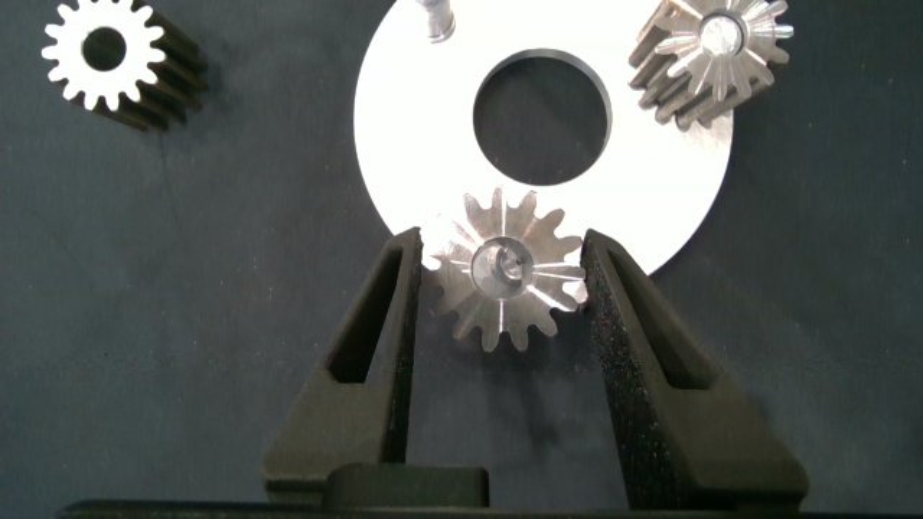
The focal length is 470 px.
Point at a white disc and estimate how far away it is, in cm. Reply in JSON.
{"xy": [642, 195], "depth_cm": 16.7}
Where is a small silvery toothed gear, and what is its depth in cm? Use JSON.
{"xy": [130, 69], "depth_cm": 15.5}
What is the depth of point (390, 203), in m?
0.170
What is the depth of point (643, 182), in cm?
16.7
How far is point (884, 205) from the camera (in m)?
0.172
